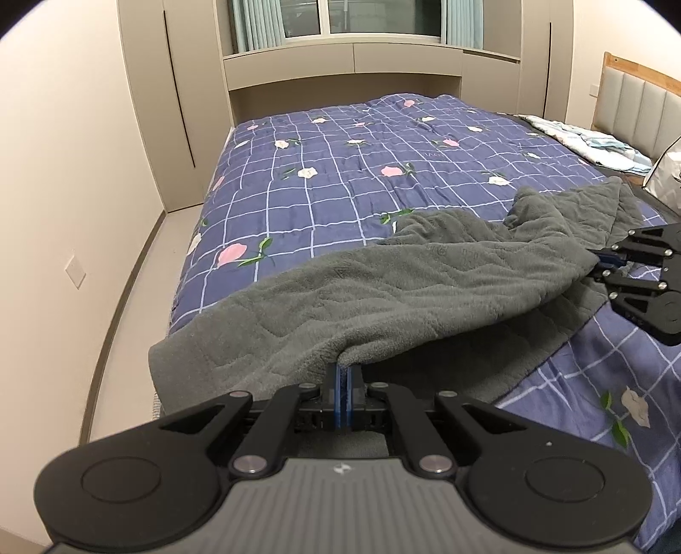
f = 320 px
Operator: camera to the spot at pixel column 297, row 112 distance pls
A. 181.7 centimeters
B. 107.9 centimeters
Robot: B. 107.9 centimeters
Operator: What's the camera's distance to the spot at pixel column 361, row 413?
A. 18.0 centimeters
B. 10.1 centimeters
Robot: B. 10.1 centimeters
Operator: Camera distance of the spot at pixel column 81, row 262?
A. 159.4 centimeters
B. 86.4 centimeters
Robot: B. 86.4 centimeters
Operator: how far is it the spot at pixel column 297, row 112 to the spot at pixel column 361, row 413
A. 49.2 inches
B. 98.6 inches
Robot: A. 49.2 inches
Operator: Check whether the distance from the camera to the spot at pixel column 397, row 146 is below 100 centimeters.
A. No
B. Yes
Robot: B. Yes
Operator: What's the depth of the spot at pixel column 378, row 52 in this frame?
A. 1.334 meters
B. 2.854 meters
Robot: A. 1.334 meters
